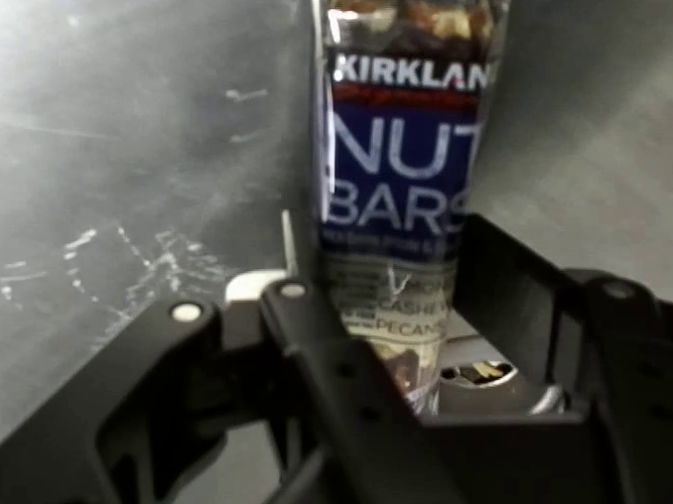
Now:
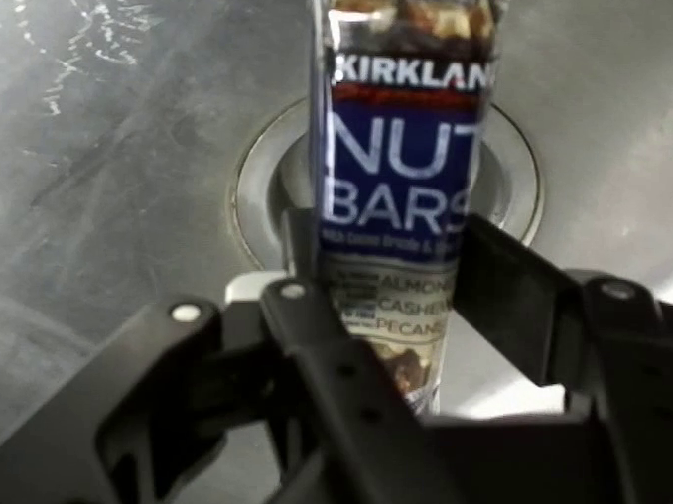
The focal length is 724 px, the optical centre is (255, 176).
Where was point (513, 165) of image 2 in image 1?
hidden
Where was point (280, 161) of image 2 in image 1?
hidden
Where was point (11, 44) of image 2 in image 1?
[58, 292]
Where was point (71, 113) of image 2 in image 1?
hidden
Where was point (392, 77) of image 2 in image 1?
moved
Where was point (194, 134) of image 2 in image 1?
hidden
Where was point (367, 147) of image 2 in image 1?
moved
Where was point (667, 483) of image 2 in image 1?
on the gripper
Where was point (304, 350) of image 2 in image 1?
on the gripper
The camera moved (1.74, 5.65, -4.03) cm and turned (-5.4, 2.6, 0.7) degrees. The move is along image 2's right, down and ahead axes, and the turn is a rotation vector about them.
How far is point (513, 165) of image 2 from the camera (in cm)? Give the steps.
Match in image 1: hidden, so can't triangulate
Depth by eye ≈ 26.1 cm
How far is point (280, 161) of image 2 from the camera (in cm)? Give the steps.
Match in image 1: hidden, so can't triangulate
Depth by eye ≈ 26.8 cm
